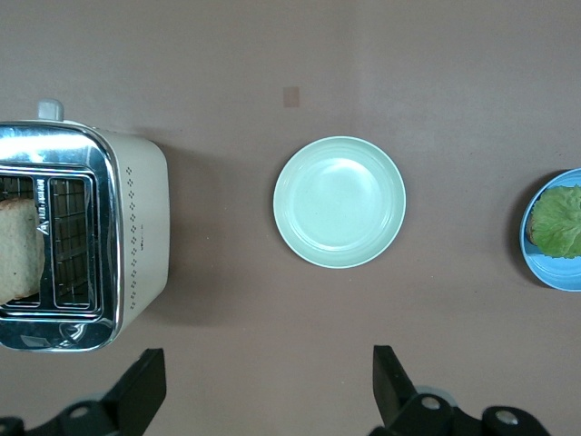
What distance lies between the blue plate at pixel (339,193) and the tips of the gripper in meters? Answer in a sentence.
The Euclidean distance from the gripper fingertips to the blue plate at pixel (339,193) is 0.400 m.
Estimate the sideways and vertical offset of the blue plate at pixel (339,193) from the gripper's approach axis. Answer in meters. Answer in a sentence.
The alignment correction needed for the blue plate at pixel (339,193) in the gripper frame is 0.081 m right and 0.073 m up.
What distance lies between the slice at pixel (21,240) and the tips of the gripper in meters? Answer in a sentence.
The Euclidean distance from the gripper fingertips to the slice at pixel (21,240) is 0.338 m.
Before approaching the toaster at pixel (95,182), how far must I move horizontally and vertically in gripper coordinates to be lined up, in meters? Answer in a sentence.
The alignment correction needed for the toaster at pixel (95,182) in the tool frame is 0.192 m left and 0.085 m up.
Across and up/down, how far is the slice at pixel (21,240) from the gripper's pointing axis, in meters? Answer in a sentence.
The alignment correction needed for the slice at pixel (21,240) in the gripper's own frame is 0.272 m left and 0.026 m up.
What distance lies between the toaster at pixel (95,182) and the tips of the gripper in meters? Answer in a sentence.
The Euclidean distance from the gripper fingertips to the toaster at pixel (95,182) is 0.290 m.
